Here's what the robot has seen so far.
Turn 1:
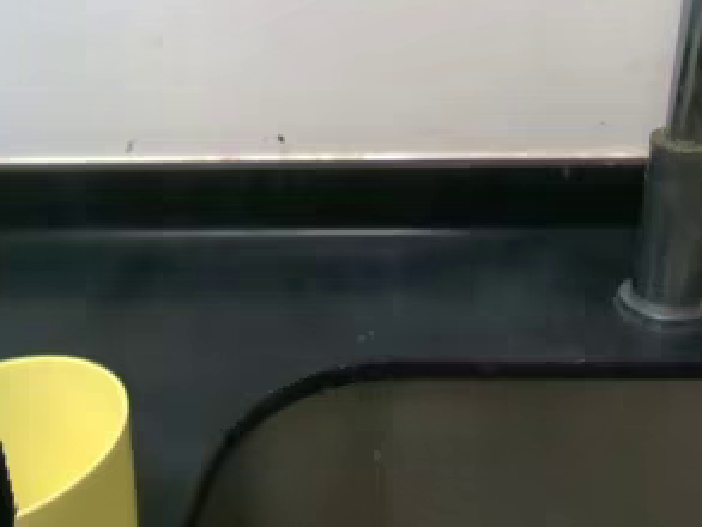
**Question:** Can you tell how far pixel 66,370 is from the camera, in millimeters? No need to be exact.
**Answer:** Around 264 mm.

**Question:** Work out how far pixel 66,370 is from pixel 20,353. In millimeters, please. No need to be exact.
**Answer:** Around 167 mm.

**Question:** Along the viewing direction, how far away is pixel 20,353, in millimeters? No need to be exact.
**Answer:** Around 412 mm.

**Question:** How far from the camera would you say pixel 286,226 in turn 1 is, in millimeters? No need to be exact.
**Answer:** Around 506 mm.

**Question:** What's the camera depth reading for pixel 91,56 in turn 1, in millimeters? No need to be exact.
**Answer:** Around 477 mm.

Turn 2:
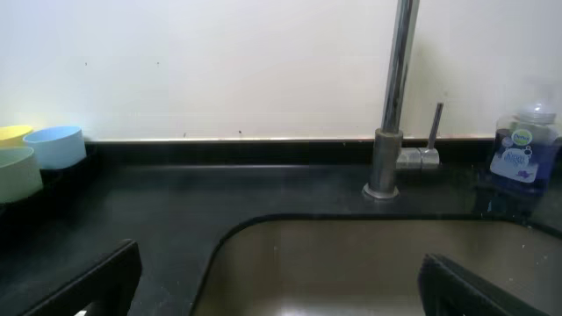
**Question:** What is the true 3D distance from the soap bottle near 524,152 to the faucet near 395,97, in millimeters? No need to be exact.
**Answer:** Around 228 mm.

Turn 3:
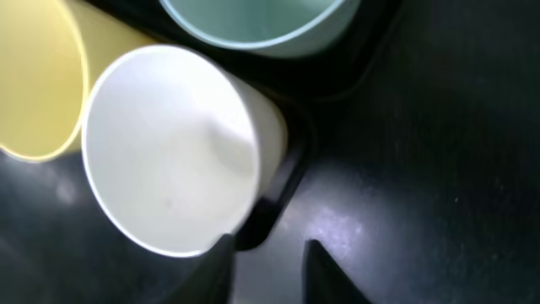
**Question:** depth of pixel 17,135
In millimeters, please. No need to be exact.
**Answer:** Around 118 mm.

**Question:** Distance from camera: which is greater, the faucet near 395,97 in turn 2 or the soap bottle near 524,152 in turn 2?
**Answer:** The soap bottle.

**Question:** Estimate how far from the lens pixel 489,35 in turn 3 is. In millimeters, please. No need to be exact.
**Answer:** Around 131 mm.

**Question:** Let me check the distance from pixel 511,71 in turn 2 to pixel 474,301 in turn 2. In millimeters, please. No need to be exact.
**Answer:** Around 509 mm.

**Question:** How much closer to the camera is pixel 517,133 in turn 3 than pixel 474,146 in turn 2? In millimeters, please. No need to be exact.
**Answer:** 347 mm.

